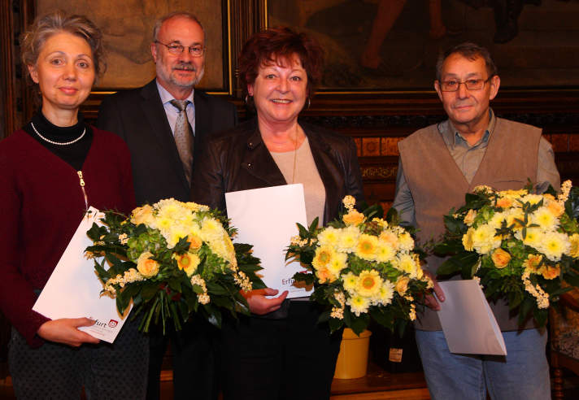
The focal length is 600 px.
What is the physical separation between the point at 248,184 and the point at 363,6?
3.47 metres

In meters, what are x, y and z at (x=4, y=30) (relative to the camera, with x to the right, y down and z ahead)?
(-2.13, -1.27, 4.47)

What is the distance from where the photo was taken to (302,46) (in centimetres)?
227

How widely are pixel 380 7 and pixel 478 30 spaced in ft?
3.12

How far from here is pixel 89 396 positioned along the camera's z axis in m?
2.07

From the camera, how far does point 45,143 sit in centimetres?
208

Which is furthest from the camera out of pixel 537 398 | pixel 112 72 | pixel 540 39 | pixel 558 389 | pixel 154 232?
pixel 540 39

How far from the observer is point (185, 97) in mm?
2879

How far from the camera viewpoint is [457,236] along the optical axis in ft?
6.93

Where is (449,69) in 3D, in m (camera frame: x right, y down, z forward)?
(0.63, -0.52, 2.38)

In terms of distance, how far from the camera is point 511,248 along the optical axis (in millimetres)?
1955

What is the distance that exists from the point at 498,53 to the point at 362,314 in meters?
4.30

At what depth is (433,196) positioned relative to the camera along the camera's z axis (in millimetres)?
2391

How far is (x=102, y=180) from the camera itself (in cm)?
213

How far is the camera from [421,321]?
2340 mm

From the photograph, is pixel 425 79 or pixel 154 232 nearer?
pixel 154 232

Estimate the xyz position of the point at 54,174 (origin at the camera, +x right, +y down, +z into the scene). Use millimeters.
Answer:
(-794, -87, 2029)

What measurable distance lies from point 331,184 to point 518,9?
411 centimetres

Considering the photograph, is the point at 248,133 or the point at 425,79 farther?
the point at 425,79

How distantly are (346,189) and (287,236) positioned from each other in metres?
0.37

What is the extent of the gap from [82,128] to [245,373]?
106 cm

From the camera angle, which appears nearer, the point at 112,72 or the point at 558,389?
the point at 558,389

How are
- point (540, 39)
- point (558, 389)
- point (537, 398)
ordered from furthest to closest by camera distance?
point (540, 39)
point (558, 389)
point (537, 398)
